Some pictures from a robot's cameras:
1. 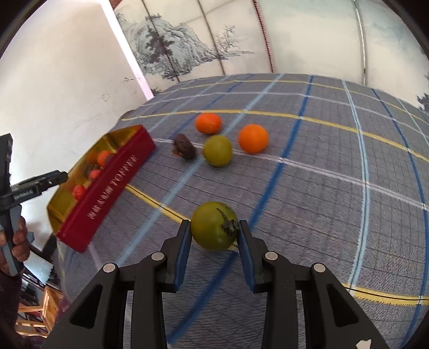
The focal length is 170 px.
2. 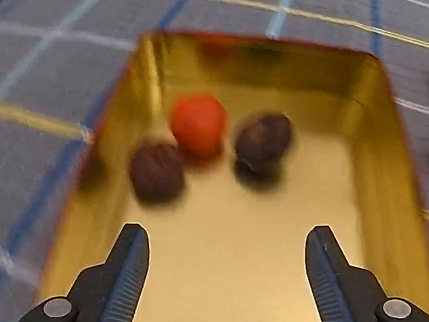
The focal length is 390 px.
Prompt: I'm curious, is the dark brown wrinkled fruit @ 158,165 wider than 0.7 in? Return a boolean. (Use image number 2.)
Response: True

